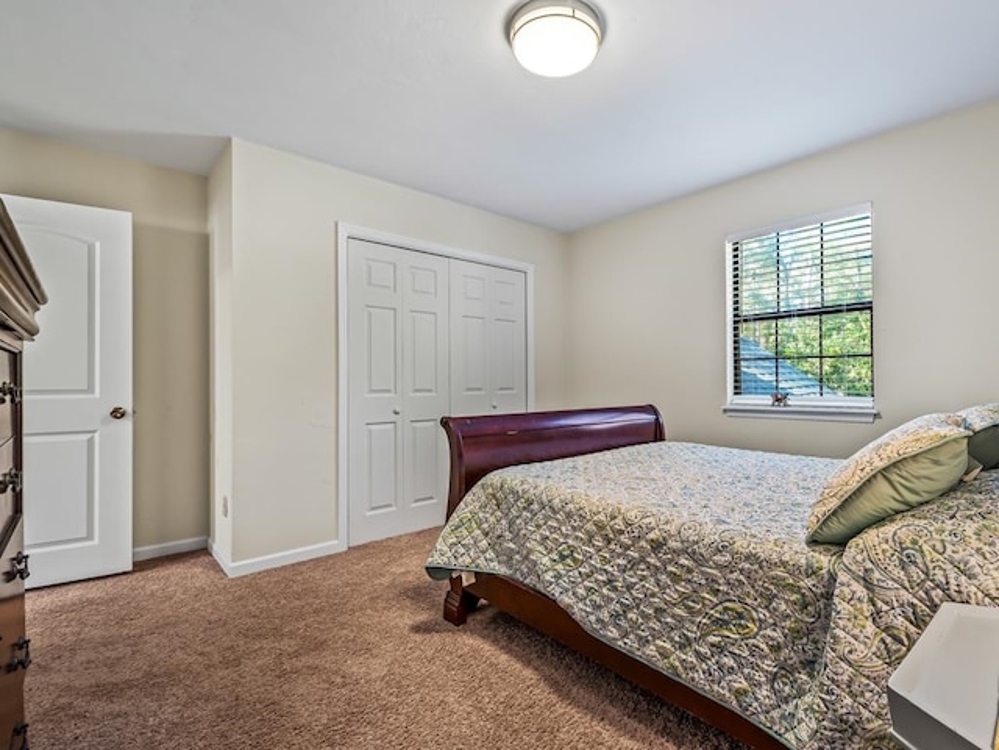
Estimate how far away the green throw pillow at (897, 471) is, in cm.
112.9
